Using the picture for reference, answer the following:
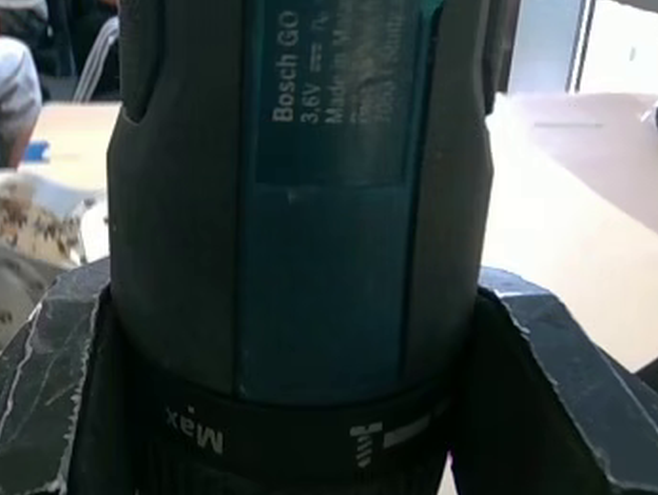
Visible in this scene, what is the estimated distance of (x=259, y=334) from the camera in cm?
6.7

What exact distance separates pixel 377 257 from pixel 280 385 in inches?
0.58

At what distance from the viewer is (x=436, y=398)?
7.9cm

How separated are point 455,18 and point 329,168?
16 millimetres

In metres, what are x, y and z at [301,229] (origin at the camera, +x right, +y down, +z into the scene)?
(-0.002, -0.002, 0.063)

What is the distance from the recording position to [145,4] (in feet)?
0.199

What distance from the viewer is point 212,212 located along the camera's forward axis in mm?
63

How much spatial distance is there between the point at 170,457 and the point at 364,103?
0.043 metres

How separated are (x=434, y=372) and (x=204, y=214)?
0.094 feet

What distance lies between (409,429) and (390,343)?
1.1 cm

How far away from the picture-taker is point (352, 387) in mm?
71

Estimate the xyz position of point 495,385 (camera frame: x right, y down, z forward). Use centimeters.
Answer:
(1.6, 1.3, 7.7)

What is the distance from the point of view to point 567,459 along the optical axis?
0.065m

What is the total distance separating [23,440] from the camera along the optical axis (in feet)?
0.193

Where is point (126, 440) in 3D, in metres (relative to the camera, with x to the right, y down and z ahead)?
(-0.022, 0.021, 0.081)

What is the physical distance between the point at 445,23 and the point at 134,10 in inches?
1.03

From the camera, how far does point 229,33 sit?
0.058 meters

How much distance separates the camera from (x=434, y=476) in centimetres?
8.7
